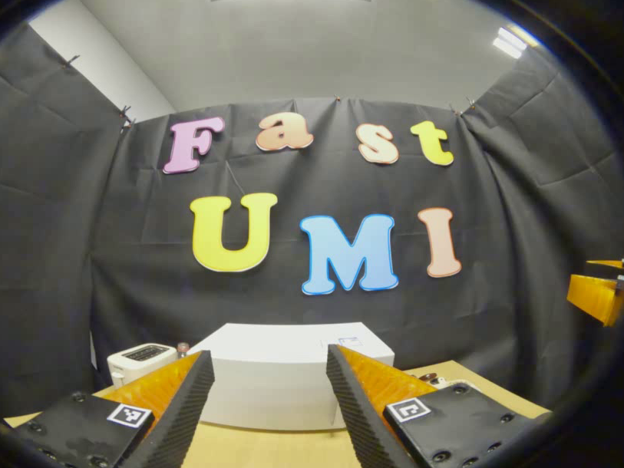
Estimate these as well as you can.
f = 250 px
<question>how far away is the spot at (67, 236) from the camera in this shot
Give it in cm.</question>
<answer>62.6cm</answer>
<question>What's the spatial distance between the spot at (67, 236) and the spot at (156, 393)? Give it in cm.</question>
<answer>107.9cm</answer>
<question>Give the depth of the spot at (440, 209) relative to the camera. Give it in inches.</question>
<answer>39.6in</answer>
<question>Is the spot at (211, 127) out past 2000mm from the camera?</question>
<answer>No</answer>
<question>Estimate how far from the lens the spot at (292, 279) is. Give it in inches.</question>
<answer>34.0in</answer>
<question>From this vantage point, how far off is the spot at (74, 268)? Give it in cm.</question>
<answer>64.3cm</answer>
